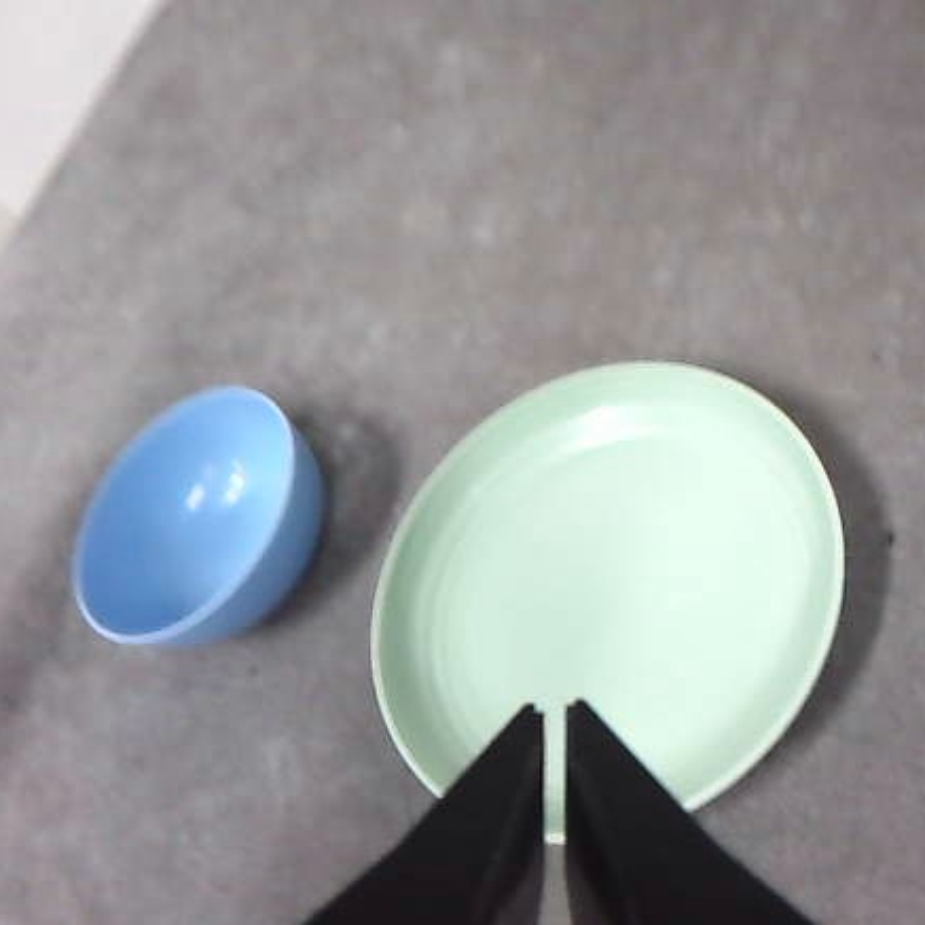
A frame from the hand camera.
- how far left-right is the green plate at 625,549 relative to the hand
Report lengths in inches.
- I'd say 1.2 inches to the right.
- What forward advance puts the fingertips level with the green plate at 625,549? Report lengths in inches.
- The green plate at 625,549: 10.2 inches.
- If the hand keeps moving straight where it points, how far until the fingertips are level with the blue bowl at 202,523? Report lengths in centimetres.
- About 38.0 centimetres.
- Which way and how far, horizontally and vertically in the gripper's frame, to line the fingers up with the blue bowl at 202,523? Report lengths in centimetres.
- Move the gripper 19.1 centimetres to the left and 12.7 centimetres down.
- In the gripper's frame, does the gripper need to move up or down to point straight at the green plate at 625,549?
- You'd move down.
